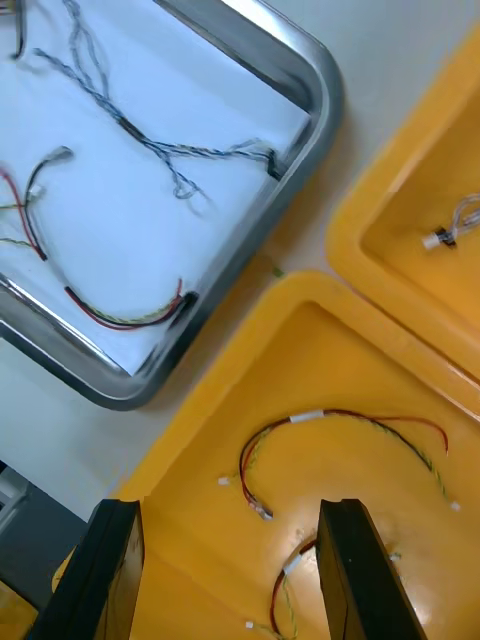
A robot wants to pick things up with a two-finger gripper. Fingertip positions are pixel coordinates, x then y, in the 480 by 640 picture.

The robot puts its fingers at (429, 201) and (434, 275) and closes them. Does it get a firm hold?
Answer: Yes

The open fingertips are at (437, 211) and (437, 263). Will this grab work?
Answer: Yes

